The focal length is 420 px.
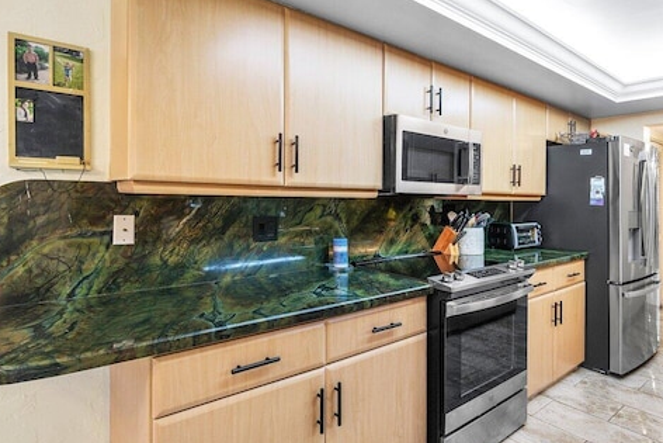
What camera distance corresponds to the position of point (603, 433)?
7.43ft

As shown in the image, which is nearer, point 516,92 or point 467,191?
point 467,191

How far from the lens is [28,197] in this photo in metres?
1.57

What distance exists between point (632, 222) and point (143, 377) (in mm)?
3283

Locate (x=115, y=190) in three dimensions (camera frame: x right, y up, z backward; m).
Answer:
(-0.85, 0.13, -1.71)

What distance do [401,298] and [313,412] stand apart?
0.55 metres

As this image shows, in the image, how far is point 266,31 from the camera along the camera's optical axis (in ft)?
5.67

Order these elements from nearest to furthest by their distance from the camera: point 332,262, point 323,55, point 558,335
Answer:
point 323,55
point 332,262
point 558,335

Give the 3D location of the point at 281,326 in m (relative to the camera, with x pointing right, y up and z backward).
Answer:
(-0.16, -0.35, -1.43)

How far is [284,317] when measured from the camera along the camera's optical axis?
4.64 ft

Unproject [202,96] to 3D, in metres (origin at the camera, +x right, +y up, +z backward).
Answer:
(-0.48, 0.48, -1.59)

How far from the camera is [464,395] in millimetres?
1954

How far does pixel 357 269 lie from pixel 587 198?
197 centimetres

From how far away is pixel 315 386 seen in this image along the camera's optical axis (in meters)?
1.54

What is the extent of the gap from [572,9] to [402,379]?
2061mm

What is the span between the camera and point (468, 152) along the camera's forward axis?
2.43m

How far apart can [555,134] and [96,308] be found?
3476mm

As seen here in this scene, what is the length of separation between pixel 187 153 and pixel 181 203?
1.22 ft

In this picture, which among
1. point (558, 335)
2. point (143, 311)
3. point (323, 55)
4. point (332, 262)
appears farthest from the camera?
point (558, 335)

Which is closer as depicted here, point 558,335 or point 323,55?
point 323,55

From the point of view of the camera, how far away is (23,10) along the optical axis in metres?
1.53

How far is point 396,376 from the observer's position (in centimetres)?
179

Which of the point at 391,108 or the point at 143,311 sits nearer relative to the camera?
the point at 143,311
